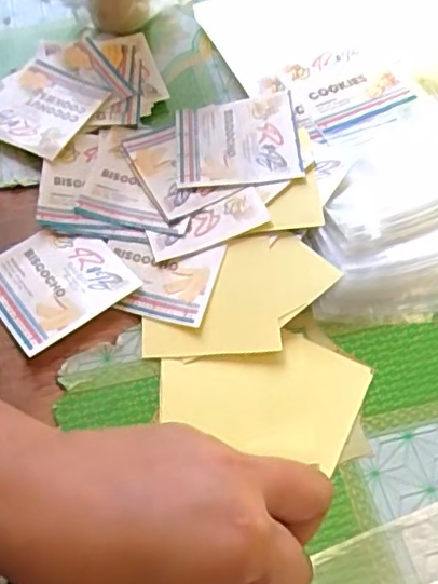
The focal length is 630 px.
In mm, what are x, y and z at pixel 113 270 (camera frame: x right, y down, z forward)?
(-60, -13, 358)

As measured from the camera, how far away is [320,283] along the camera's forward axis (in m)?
0.350

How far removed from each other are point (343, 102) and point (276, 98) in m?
0.043

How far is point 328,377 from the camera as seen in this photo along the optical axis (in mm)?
339

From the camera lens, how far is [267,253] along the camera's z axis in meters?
0.362

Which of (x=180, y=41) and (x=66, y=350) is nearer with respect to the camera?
(x=66, y=350)

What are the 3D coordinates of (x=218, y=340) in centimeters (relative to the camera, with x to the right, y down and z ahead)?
(-0.1, 2.5, 33.7)

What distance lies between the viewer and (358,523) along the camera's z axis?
307 mm

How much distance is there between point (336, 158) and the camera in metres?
0.388

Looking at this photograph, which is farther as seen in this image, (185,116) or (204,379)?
(185,116)

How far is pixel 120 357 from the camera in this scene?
33.4 cm

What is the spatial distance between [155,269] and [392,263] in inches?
5.12

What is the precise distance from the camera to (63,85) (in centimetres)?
41.8

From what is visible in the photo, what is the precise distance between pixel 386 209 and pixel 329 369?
0.323ft

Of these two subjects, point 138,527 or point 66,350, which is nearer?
point 138,527

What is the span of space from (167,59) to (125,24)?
41 mm

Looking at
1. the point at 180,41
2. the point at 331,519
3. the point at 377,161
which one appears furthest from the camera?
the point at 180,41

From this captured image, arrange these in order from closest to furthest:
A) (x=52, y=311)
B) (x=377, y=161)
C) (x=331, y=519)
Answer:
(x=331, y=519) → (x=52, y=311) → (x=377, y=161)

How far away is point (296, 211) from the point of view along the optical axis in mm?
371

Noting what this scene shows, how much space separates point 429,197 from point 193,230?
0.135 meters

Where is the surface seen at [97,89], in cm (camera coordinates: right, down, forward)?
(-8.2, -13.8, 41.7)

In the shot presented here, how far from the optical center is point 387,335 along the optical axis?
35.2 centimetres

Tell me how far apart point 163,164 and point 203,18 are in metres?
0.155
